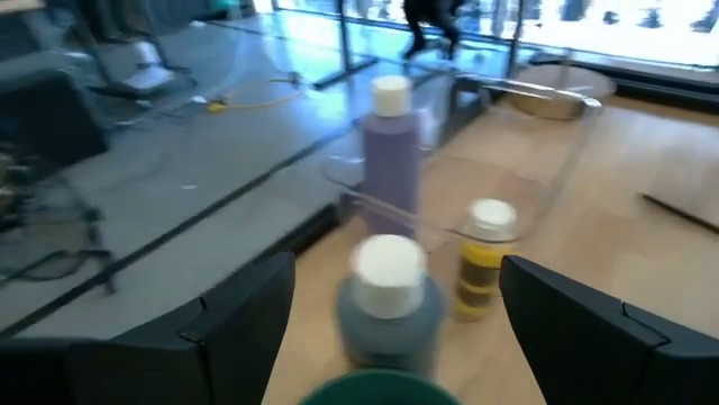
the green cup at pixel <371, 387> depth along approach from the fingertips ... 2.0 cm
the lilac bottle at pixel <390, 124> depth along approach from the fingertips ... 18.1 cm
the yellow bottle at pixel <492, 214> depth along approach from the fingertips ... 13.3 cm
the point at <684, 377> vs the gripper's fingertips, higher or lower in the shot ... lower
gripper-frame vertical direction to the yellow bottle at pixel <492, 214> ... down
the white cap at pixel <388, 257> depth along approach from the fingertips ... 3.3 cm
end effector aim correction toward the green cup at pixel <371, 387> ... 0.7 cm left, then 6.7 cm down
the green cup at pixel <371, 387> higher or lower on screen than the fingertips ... lower
